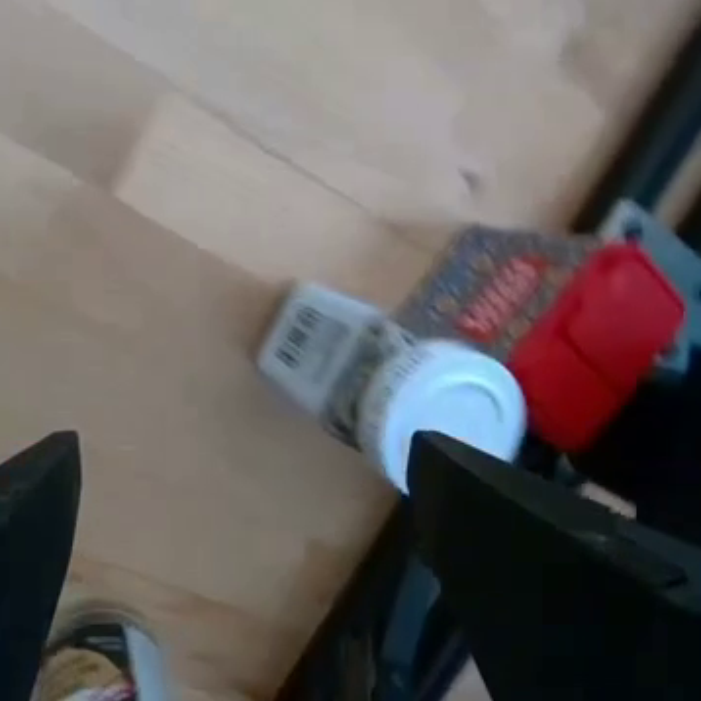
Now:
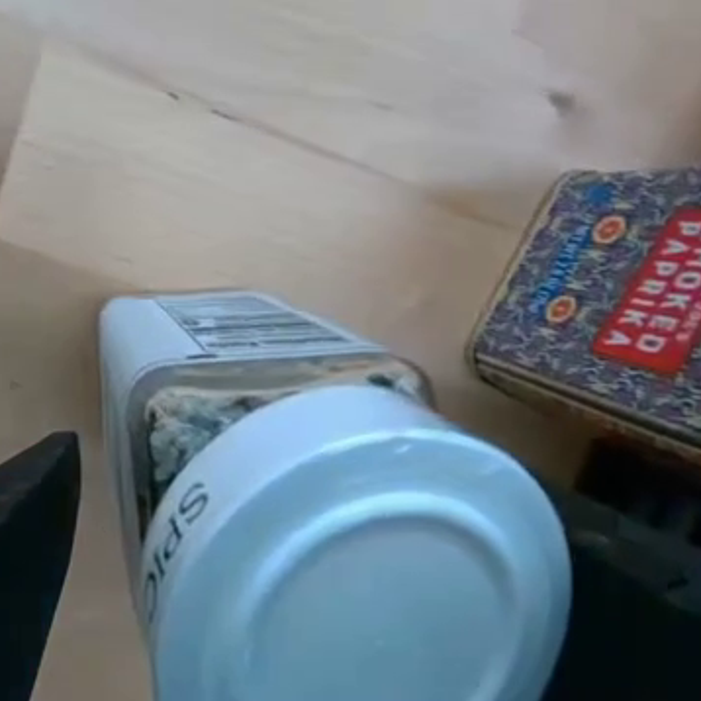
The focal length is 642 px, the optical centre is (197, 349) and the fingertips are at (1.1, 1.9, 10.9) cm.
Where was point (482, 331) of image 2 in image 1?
[401, 312]
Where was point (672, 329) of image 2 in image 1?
[494, 318]
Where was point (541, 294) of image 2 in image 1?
[437, 294]
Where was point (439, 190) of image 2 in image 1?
[391, 221]
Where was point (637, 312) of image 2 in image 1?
[481, 308]
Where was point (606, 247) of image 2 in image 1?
[476, 272]
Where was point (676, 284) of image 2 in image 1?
[502, 295]
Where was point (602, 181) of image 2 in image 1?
[483, 233]
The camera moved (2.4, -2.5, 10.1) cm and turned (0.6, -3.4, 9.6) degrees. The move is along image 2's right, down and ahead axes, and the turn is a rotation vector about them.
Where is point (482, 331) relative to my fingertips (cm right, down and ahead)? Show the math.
Match in image 1: (401, 312)
Lens distortion: small
With the camera's turn undone = (401, 312) rotated by (-0.6, 3.4, -9.6) degrees = (435, 281)
Shift in y = 281 - 331 = -50 px
Pixels from centre = 281 - 349 = -68 px
Depth = (focal length × move down - pixels from centre × move ahead) / shift = (642 × (-2.5) - (-68) × 10.1) / (-50) = (-1605 - (-686.8)) / (-50) = -918.2 / (-50) = 18.4 cm
Right of the camera = (x - centre x) × depth / focal length = (482 - 197) × 18.4 / 642 = 8.2 cm
Down from the camera = (y - centre y) × depth / focal length = (331 - 349) × 18.4 / 642 = -0.5 cm
From the fingertips = (right, down, depth) - fingertips = (8.2, -0.5, 18.4) - (1.1, 1.9, 10.9) = (7.1, -2.4, 7.5) cm
Between the fingers? no
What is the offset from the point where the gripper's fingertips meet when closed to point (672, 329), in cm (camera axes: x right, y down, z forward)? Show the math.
Match in image 1: (494, 318)
Lens distortion: small
With the camera's turn undone = (494, 318) rotated by (-0.6, 3.4, -9.6) degrees = (532, 270)
Shift in x = 532 - 672 = -140 px
Pixels from centre = 532 - 197 = 335 px
Depth = (focal length × move right - pixels from centre × move ahead) / shift = (642 × 2.4 - 335 × 10.1) / (-140) = (1540.8 - 3383.5) / (-140) = -1842.7 / (-140) = 13.2 cm
Right of the camera = (x - centre x) × depth / focal length = (672 - 197) × 13.2 / 642 = 9.8 cm
Down from the camera = (y - centre y) × depth / focal length = (329 - 349) × 13.2 / 642 = -0.4 cm
From the fingertips = (right, down, depth) - fingertips = (9.8, -0.4, 13.2) - (1.1, 1.9, 10.9) = (8.7, -2.3, 2.3) cm
Between the fingers? no
